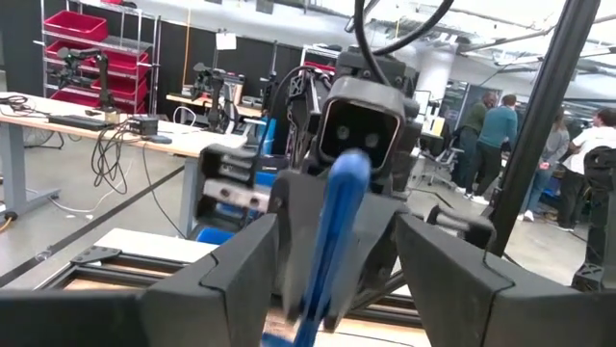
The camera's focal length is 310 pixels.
how to center the jaws on the handle at <337, 222>? left or right, up or down, how much
Measure in centimetres. Tell me briefly.
Answer: Approximately 0.3 centimetres left and 1.3 centimetres up.
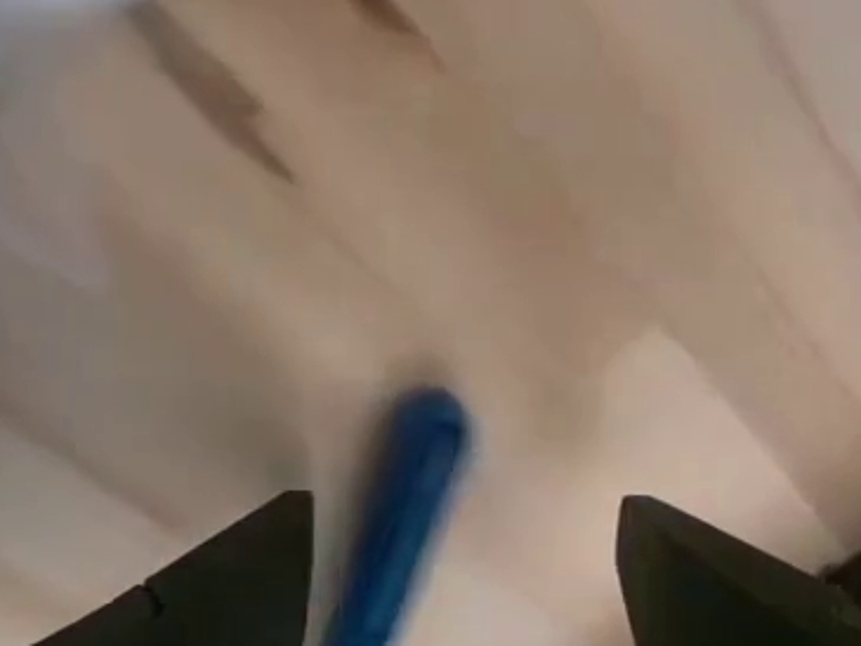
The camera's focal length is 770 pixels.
how to center the jaws on the blue razor handle at <380, 581>? left or right, up or down, how much
Measure in centimetres. Tell me briefly.
Answer: Approximately 1.5 centimetres left and 1.3 centimetres down.
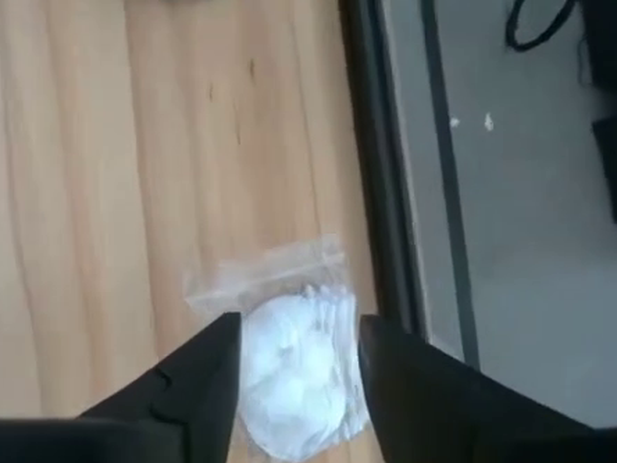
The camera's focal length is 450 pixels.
how to center the jaws on the black rail at <378, 166>? left or right, up or down, how much
Measure in centimetres. Tell me briefly.
Answer: Approximately 5.4 centimetres right and 1.1 centimetres up.
